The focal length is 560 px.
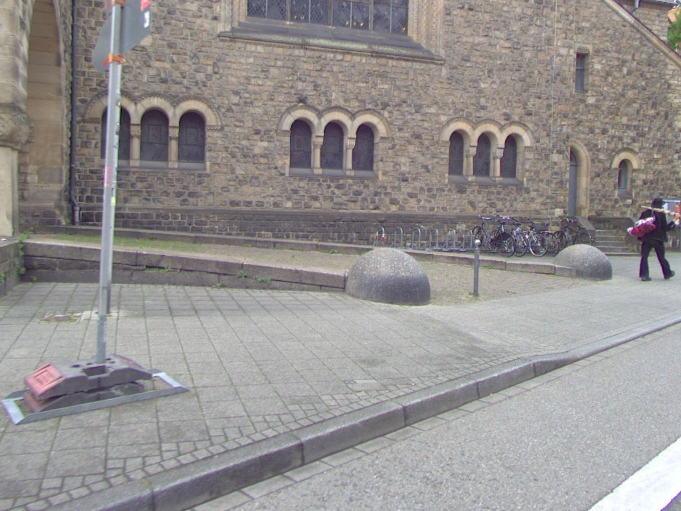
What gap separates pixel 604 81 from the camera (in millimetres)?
21349

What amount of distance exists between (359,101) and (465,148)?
4103 mm

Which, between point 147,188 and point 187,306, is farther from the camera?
point 147,188

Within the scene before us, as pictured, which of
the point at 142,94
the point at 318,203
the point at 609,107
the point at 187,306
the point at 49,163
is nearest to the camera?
the point at 187,306

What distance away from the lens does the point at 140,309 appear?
21.9 feet

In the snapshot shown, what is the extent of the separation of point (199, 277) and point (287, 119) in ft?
28.6

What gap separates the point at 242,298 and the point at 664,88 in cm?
2114

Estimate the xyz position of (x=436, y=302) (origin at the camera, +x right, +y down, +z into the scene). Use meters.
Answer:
(1.42, 0.67, 8.69)

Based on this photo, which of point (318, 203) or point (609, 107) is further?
point (609, 107)

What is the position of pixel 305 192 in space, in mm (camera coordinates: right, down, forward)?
(-1051, -1786, 16594)

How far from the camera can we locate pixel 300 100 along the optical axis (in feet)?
53.5

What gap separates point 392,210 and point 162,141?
717 cm

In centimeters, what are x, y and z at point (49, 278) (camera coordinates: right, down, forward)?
(-429, 34, 800)

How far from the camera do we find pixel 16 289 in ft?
24.1

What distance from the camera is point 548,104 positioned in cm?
1936

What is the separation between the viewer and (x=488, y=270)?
513 inches

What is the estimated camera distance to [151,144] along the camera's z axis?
15267mm

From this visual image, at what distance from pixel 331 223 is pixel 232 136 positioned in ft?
12.5

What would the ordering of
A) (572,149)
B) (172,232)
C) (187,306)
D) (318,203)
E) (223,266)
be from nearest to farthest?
(187,306) < (223,266) < (172,232) < (318,203) < (572,149)

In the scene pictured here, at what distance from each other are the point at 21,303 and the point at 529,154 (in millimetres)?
16635

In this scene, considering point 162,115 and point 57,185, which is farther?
point 162,115

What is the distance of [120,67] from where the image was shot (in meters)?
3.74

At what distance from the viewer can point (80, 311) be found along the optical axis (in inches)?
250
